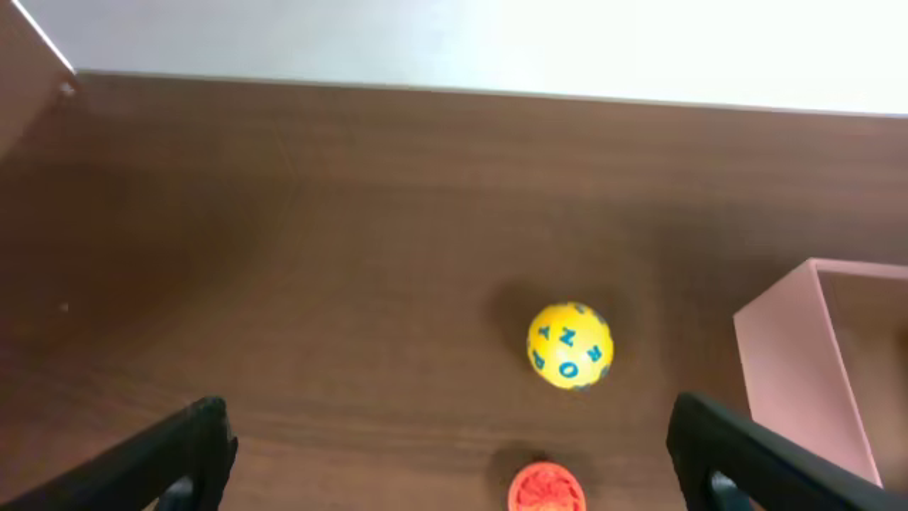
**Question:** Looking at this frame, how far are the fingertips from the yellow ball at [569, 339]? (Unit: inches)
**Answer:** Approximately 9.9 in.

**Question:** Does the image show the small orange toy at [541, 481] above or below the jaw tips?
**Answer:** In the image, the small orange toy at [541, 481] is below the jaw tips.

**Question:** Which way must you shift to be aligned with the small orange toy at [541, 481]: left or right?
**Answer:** Right.

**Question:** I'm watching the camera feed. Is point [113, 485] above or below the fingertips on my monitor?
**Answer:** Point [113, 485] appears below the fingertips in the frame.

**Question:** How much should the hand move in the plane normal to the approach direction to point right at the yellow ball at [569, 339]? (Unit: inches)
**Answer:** It's 3.2 in to the right and 5.0 in down.

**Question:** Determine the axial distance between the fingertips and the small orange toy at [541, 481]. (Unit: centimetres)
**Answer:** 14.8 cm more.

